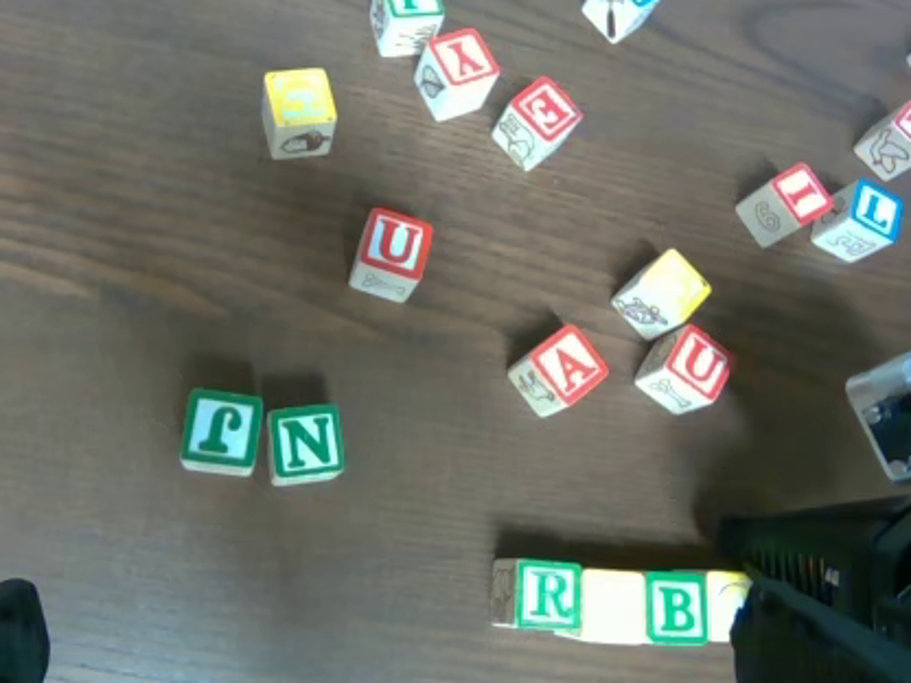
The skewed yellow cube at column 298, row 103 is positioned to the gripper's left.
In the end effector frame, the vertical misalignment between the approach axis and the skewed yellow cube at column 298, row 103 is 0.037 metres up.
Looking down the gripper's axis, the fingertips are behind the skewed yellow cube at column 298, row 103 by 0.289 metres.
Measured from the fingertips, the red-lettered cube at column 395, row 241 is 0.252 metres away.
